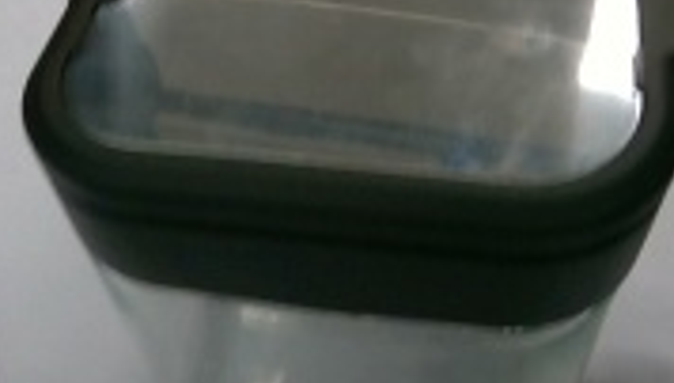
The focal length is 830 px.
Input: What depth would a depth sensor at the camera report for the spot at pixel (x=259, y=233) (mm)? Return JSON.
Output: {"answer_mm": 91}
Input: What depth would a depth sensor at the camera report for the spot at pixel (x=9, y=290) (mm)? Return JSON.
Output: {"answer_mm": 184}
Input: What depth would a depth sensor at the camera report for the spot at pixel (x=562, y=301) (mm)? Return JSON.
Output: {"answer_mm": 91}
